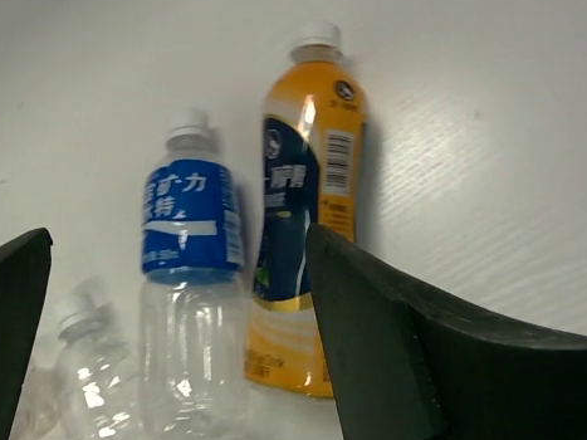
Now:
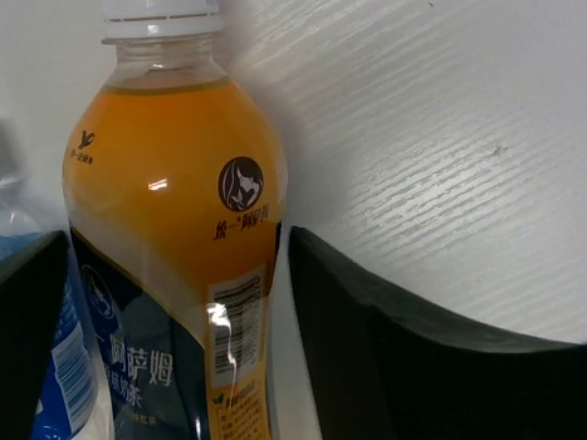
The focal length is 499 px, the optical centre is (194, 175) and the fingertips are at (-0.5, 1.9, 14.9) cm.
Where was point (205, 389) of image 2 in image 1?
[318, 192]
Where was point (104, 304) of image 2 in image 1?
[274, 148]
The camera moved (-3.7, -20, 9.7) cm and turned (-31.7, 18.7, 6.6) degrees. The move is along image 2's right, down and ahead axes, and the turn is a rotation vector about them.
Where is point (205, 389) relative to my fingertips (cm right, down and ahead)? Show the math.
Match in image 1: (318, 192)
Lens distortion: small
Without the rotation = (318, 192) rotated by (31.7, -18.7, -6.6) degrees = (138, -115)
Disparity in y = -115 - 389 = -504 px
Pixels from centre = -115 - 175 = -290 px
Depth = (focal length * move down - pixels from centre * move ahead) / disparity = (499 * (-20) - (-290) * 9.7) / (-504) = (-9980 - (-2813)) / (-504) = -7167 / (-504) = 14.2 cm
Right of the camera = (x - centre x) * depth / focal length = (205 - 194) * 14.2 / 499 = 0.3 cm
Down from the camera = (y - centre y) * depth / focal length = (389 - 175) * 14.2 / 499 = 6.1 cm
Offset = (right, down, depth) - fingertips = (0.3, 6.1, 14.2) - (-0.5, 1.9, 14.9) = (0.8, 4.2, -0.7) cm
If I closed now, would that point be between the fingertips? no
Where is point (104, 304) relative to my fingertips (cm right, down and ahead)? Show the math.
Match in image 1: (274, 148)
Lens distortion: small
Without the rotation = (274, 148) rotated by (31.7, -18.7, -6.6) degrees = (81, -176)
Disparity in y = -176 - 304 = -480 px
Pixels from centre = -176 - 175 = -351 px
Depth = (focal length * move down - pixels from centre * move ahead) / disparity = (499 * (-20) - (-351) * 9.7) / (-480) = (-9980 - (-3404.7)) / (-480) = -6575.3 / (-480) = 13.7 cm
Right of the camera = (x - centre x) * depth / focal length = (104 - 194) * 13.7 / 499 = -2.5 cm
Down from the camera = (y - centre y) * depth / focal length = (304 - 175) * 13.7 / 499 = 3.5 cm
Offset = (right, down, depth) - fingertips = (-2.5, 3.5, 13.7) - (-0.5, 1.9, 14.9) = (-2.0, 1.6, -1.2) cm
If I closed now, would that point be between the fingertips? yes
